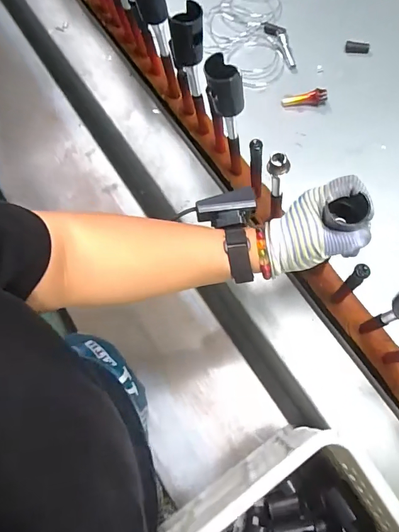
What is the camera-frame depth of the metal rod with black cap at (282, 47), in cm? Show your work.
Edges: (264, 22), (296, 70)
True size across the line of sight ≈ 11.5 cm
Size in the image = sqrt((296 - 264)^2 + (70 - 22)^2) = 58 px
Focal length ≈ 390 px
Distance from the camera = focal length * true size / size in the image = 390 * 11.5 / 58 = 77.3 cm
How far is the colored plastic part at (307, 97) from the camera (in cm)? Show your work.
Edges: (282, 106), (327, 92)
True size across the line of sight ≈ 9.0 cm
Size in the image = sqrt((327 - 282)^2 + (106 - 92)^2) = 47 px
Distance from the camera = focal length * true size / size in the image = 390 * 9.0 / 47 = 74.7 cm
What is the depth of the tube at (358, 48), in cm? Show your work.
Edges: (344, 46), (369, 49)
True size across the line of sight ≈ 5.1 cm
Size in the image = sqrt((369 - 344)^2 + (49 - 46)^2) = 25 px
Distance from the camera = focal length * true size / size in the image = 390 * 5.1 / 25 = 79.6 cm
